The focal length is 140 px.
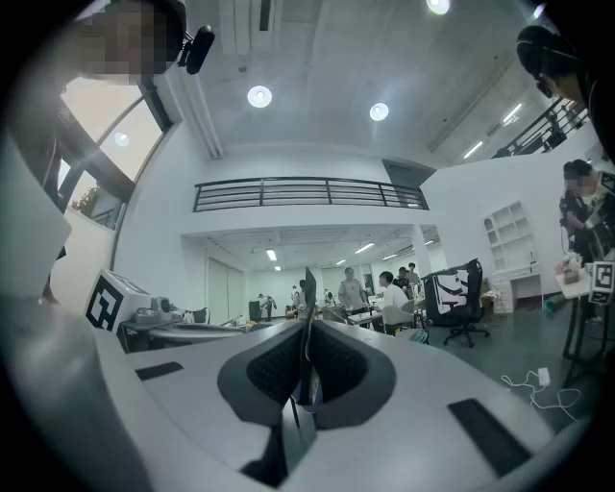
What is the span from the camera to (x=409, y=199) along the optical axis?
4.22 m

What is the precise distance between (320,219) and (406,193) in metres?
3.49

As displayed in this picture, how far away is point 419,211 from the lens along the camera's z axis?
3694mm

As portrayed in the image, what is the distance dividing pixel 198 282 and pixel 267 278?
14.110 ft

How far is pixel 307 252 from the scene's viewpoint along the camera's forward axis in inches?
227.50

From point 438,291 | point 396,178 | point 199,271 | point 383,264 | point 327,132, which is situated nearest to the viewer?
point 438,291

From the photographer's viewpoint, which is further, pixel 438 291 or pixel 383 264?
pixel 383 264

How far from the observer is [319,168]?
12.882 ft

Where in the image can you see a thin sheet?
(308, 323)

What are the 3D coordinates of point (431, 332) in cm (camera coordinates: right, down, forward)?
(250.9, 171.2, 220.8)

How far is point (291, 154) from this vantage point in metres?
3.96

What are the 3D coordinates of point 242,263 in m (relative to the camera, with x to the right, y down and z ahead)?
(-3.156, 0.725, 6.512)

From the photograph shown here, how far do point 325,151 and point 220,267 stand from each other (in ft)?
17.15

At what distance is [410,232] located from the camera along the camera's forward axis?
12.046 ft

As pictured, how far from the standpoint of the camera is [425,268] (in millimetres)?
3182

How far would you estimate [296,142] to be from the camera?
12.602 feet

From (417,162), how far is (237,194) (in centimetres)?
660.5

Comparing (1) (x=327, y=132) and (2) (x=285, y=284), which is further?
(2) (x=285, y=284)
